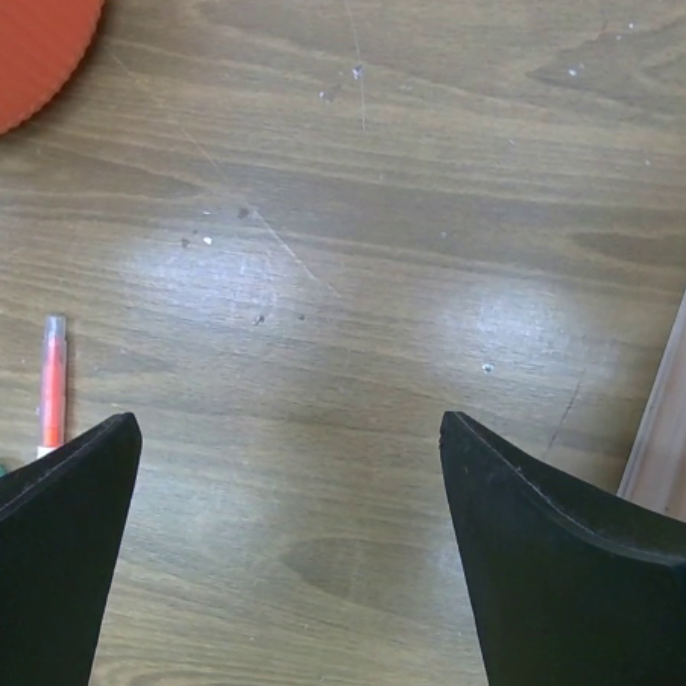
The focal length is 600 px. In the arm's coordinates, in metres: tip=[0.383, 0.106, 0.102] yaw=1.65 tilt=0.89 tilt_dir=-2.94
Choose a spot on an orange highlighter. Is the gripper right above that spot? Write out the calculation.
Orange highlighter: at (55, 334)
Spot straight below the gripper: (327, 401)
Error right in the picture ≈ -0.113 m
Error up in the picture ≈ 0.028 m
Picture right, in the arm's axes = (cos(yaw), sin(yaw)) = (cos(1.65), sin(1.65)) = (-0.079, 0.997)
Picture up, in the arm's axes = (-sin(yaw), cos(yaw)) = (-0.997, -0.079)
Move = error right · picture right + error up · picture up = -0.113 · (-0.079, 0.997) + 0.028 · (-0.997, -0.079) = (-0.019, -0.115) m
New position = tip + move = (0.383, 0.106) + (-0.019, -0.115) = (0.364, -0.009) m
Length of the move = √((-0.019)² + (-0.115)²) = 0.117 m
Lined up (within 0.02 m)? 0.117 ≥ 0.02, so no
